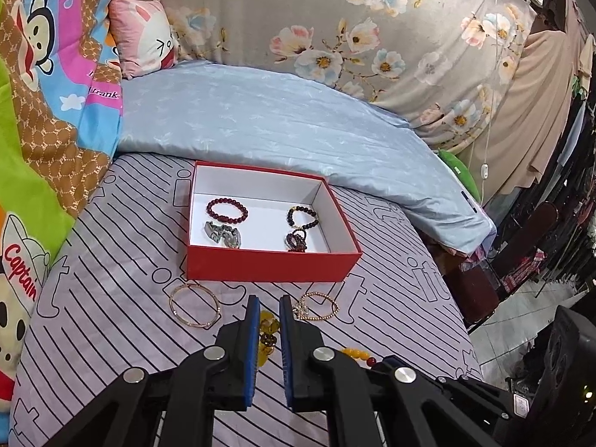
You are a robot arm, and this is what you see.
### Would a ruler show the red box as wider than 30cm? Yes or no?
No.

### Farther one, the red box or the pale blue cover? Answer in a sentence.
The pale blue cover lies farther out.

